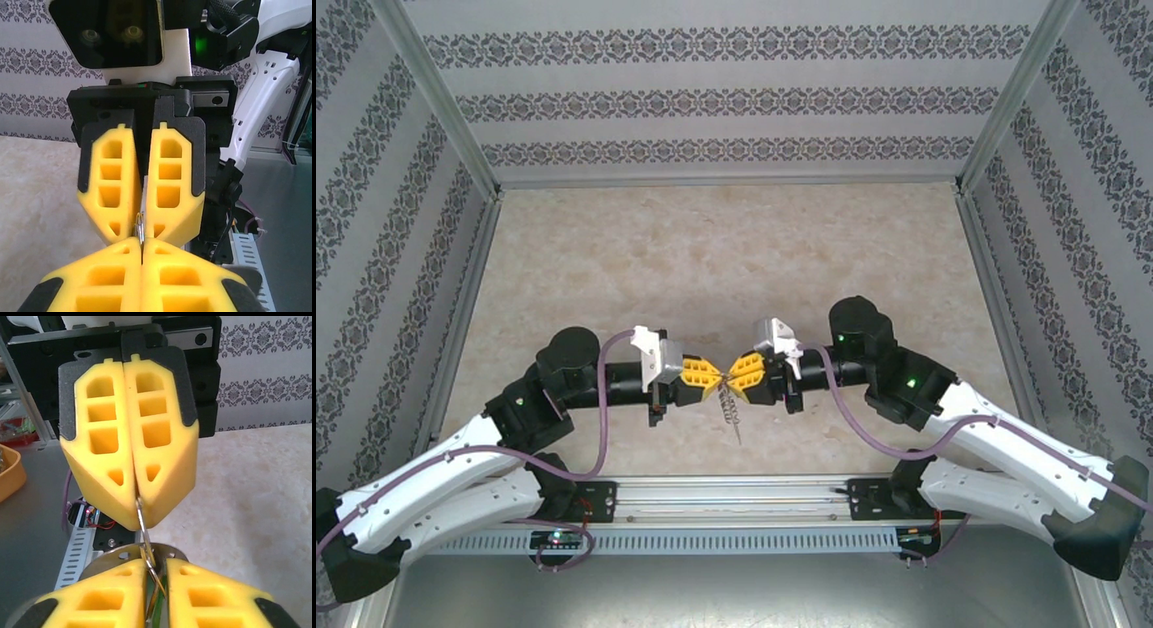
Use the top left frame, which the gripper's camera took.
In this photo, of pixel (298, 89) and pixel (117, 227), the one closer to the camera is pixel (117, 227).
The estimated depth of pixel (175, 281) from the camera is 7 centimeters.
Relative to the camera, pixel (83, 190) sits at a depth of 12 centimeters.
Measured from the camera, pixel (233, 179) is 42 centimeters away.
